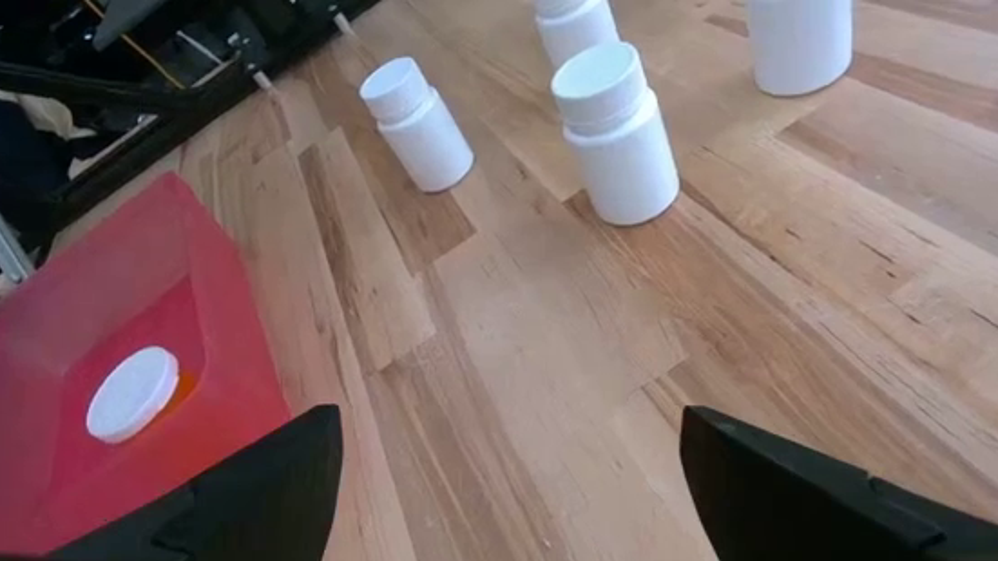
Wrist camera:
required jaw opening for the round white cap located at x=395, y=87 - 1.4 inches
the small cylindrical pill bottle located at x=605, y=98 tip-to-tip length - 3.0 inches
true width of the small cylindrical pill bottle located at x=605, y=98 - 1.4 inches
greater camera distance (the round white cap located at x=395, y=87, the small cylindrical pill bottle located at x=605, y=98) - the round white cap
